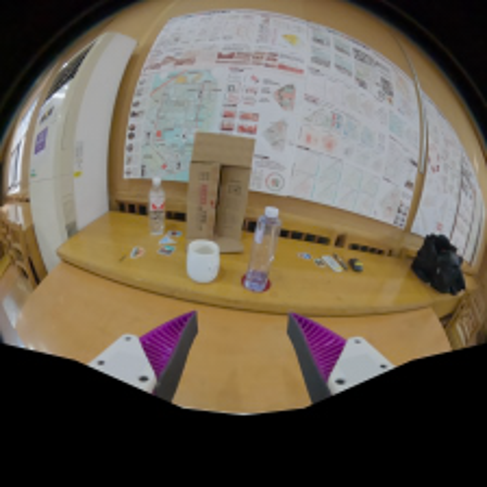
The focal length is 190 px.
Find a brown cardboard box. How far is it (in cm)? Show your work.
Pixel: (220, 168)
Edges: (187, 189), (246, 195)
Size in pixels = √((246 − 187)² + (195 − 189)²) = 59 px
Real size ≈ 21.8 cm
Distance = focal length × real size / size in pixels = 190 × 21.8 / 59 = 70.2 cm
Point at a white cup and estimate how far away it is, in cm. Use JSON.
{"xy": [196, 261], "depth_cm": 48.1}
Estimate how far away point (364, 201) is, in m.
0.832
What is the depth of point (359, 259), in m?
0.820
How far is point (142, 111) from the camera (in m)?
0.666
